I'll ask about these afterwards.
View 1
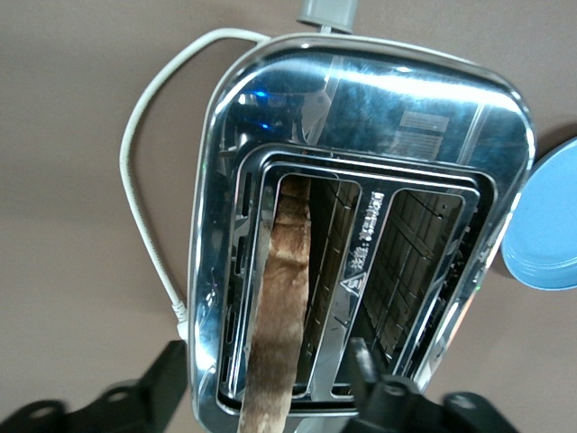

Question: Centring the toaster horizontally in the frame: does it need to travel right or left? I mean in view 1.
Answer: left

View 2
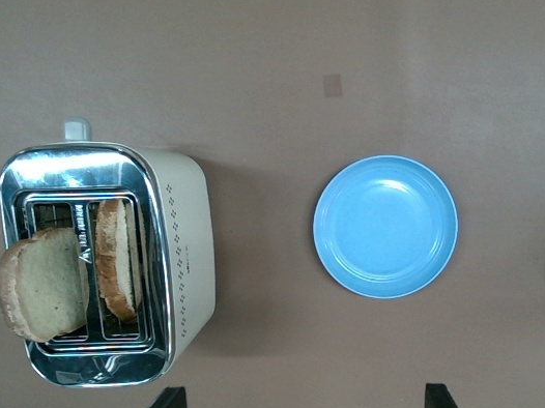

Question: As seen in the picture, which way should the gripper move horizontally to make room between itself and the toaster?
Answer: right

